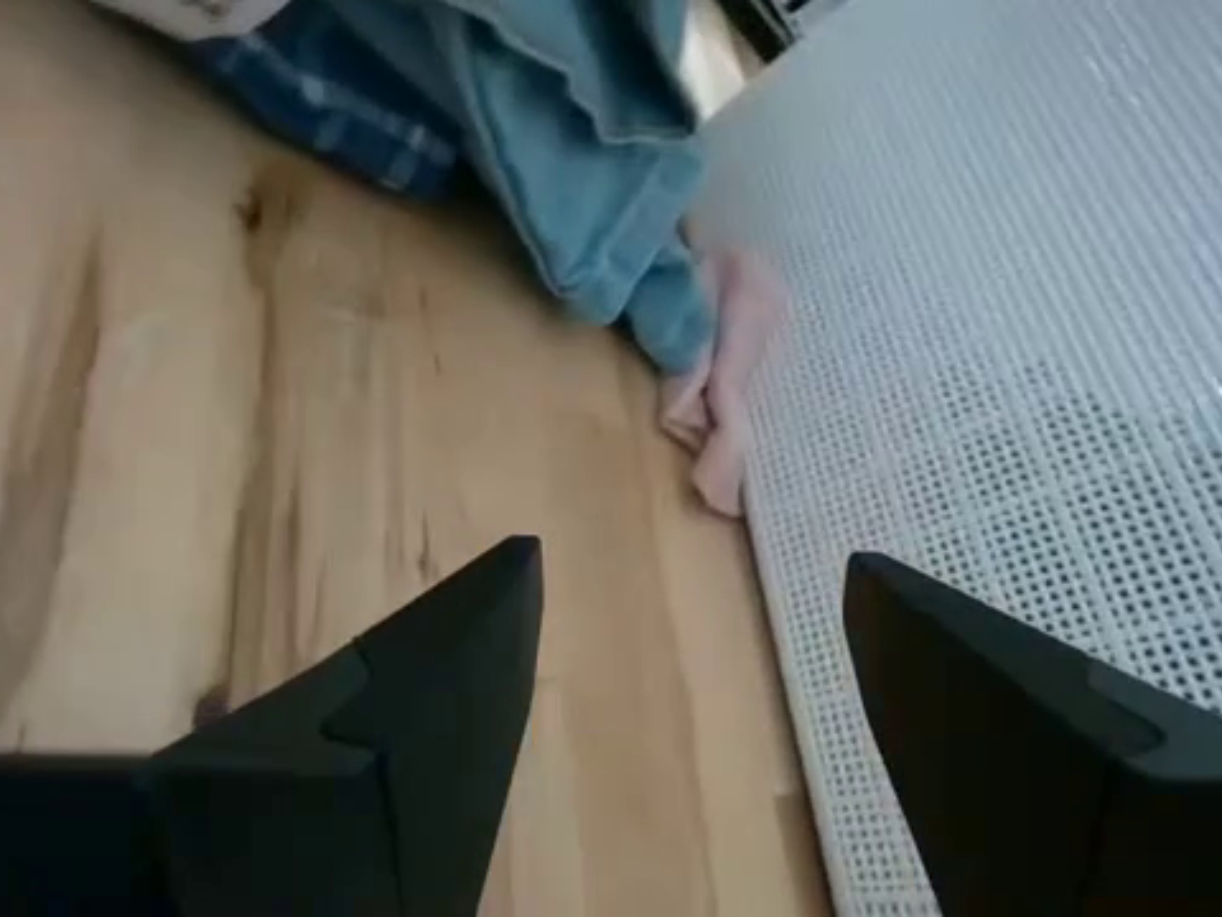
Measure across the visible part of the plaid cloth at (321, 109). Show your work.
Physical size ≈ 2.7 cm
Edge pixels: (295, 141), (371, 52)
Size in pixels = sqrt((371 - 295)^2 + (141 - 52)^2) = 117 px
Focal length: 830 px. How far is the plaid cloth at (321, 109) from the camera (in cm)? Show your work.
Distance = focal length * physical size / size in pixels = 830 * 2.7 / 117 = 19.2 cm
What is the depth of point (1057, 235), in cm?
23.3
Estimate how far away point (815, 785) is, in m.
0.24
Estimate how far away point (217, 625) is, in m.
0.13
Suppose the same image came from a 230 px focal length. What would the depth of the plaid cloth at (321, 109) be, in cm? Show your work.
Distance = focal length * physical size / size in pixels = 230 * 2.7 / 117 = 5.3 cm
